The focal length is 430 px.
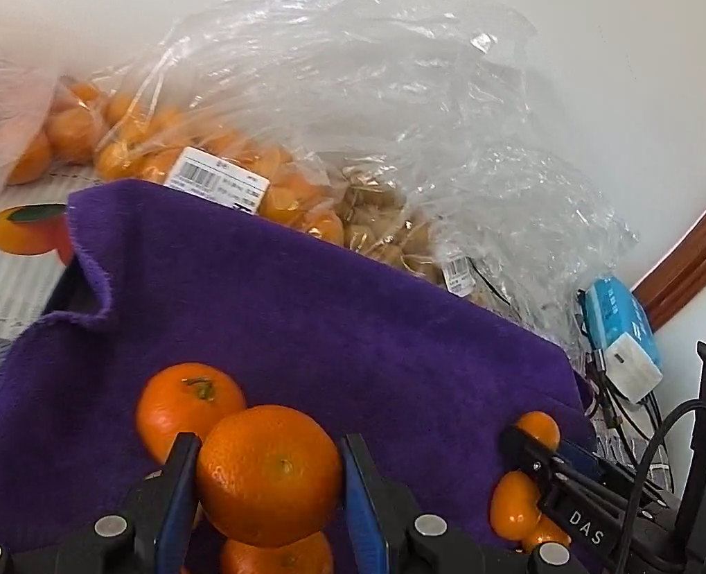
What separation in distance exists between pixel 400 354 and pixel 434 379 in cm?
2.8

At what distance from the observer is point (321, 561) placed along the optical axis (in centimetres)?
12.4

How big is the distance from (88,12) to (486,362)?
381mm

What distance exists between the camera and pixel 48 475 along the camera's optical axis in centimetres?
10.6

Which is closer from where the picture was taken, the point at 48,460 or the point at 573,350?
the point at 48,460

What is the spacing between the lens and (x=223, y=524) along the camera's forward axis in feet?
0.295

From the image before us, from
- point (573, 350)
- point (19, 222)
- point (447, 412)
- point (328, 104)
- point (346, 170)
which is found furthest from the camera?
point (573, 350)

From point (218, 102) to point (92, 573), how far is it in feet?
0.840

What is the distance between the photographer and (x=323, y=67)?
0.849ft

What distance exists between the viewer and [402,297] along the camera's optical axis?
251mm

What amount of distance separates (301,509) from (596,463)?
22.2cm

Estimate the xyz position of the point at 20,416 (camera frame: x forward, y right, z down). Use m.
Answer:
(0.099, -0.103, 0.039)

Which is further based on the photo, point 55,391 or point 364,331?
point 364,331

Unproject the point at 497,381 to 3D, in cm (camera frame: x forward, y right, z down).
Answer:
(28.7, 10.5, 6.4)

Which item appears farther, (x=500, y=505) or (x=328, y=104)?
(x=328, y=104)

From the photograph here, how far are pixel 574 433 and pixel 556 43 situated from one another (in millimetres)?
315

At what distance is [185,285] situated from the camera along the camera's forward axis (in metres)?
0.198

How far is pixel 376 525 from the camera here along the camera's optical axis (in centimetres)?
7.5

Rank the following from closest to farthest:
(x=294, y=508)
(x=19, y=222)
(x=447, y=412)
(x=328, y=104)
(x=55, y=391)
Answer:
1. (x=294, y=508)
2. (x=55, y=391)
3. (x=19, y=222)
4. (x=447, y=412)
5. (x=328, y=104)

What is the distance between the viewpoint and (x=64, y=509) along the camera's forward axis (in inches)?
4.17

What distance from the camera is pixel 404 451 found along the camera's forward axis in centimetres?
20.8

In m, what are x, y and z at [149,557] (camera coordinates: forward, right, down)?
(0.058, -0.034, 0.048)

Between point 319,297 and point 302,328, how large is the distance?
20 millimetres
